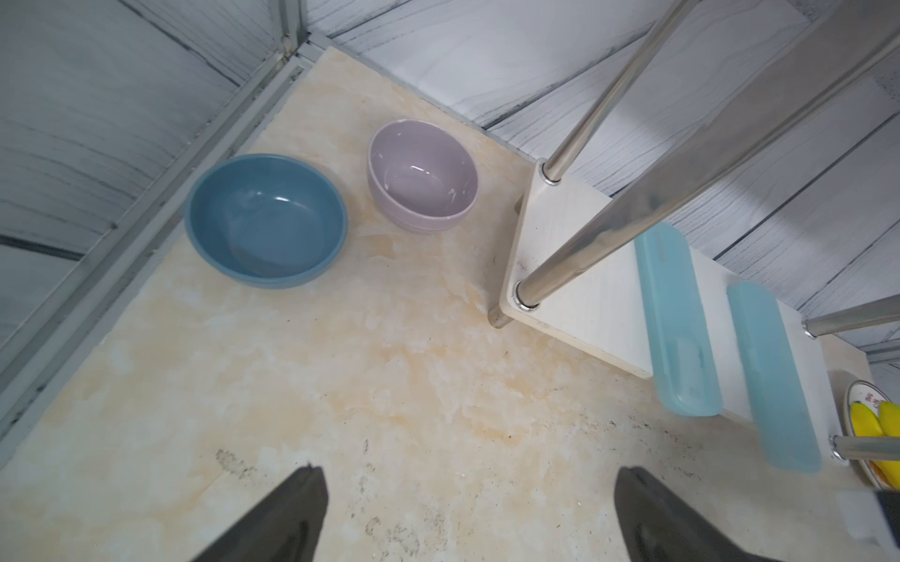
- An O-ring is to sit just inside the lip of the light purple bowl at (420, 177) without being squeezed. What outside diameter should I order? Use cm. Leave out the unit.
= 10.5
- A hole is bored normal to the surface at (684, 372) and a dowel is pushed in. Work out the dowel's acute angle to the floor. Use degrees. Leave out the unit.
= 83
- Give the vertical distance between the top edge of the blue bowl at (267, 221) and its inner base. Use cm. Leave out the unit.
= 3.5
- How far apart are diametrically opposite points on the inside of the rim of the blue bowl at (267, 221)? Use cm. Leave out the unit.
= 10.9
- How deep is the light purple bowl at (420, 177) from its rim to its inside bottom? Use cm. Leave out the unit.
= 5.0
